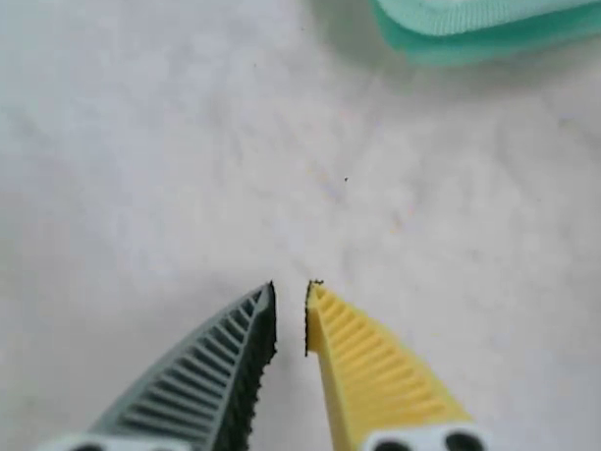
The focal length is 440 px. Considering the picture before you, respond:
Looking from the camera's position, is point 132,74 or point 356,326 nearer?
point 356,326

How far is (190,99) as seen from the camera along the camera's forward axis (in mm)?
177

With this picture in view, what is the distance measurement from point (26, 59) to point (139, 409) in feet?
0.531

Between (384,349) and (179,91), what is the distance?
0.419 feet

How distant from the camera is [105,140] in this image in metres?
0.177

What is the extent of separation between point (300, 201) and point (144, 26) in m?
0.096

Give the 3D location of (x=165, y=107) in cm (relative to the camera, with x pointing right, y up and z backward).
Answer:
(-5.4, 4.7, -17.8)

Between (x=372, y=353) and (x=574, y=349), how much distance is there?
88mm

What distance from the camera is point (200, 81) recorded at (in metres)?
0.178

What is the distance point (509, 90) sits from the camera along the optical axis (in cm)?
16.2

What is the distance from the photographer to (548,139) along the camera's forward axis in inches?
6.29

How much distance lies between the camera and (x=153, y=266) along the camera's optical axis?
168 millimetres

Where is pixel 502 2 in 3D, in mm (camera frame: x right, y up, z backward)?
(68, 75, -148)

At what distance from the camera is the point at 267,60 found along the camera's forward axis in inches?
6.90

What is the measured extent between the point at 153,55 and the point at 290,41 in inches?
2.18

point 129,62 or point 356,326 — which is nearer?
point 356,326

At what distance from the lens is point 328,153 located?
0.547 ft

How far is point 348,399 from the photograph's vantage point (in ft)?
0.318

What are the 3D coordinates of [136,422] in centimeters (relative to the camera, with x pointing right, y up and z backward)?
(-2.9, -3.5, -8.1)

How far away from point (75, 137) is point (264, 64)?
80 mm

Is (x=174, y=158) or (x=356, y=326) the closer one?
(x=356, y=326)
